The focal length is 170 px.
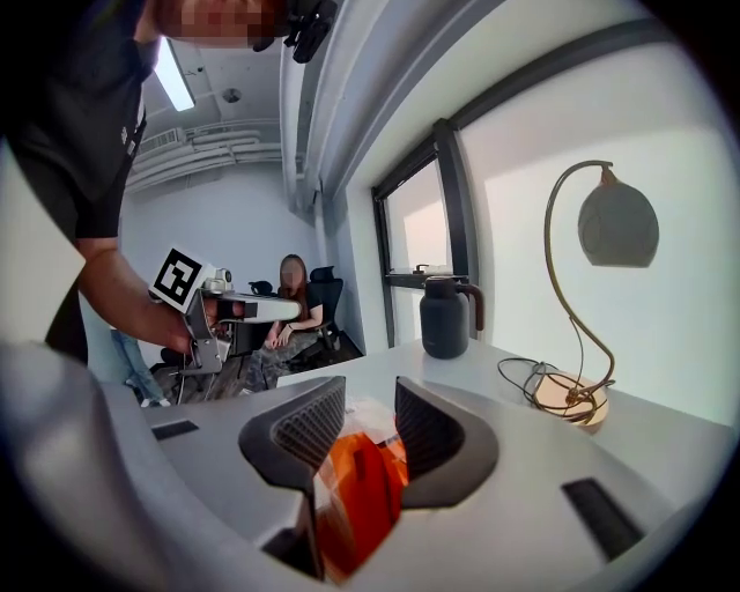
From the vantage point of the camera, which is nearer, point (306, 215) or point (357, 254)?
point (357, 254)

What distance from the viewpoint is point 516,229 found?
594mm

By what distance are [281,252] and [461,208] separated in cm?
228.5

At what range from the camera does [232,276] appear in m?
2.040

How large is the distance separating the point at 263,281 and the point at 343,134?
1521 mm

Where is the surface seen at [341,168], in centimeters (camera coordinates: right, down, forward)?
(-26.4, -122.2, 145.3)

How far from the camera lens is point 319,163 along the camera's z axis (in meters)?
1.251

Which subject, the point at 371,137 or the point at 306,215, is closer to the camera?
the point at 371,137

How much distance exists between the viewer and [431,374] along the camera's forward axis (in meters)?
0.395

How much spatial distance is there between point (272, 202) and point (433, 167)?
2.228 m

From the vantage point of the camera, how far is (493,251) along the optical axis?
72.9 centimetres

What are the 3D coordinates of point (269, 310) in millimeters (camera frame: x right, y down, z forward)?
(-131, 21, 212)

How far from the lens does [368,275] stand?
1641 millimetres

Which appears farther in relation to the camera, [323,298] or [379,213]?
[323,298]

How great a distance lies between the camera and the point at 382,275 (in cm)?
169.2

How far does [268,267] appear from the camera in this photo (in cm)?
222.3

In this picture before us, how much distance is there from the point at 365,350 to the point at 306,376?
1.368m
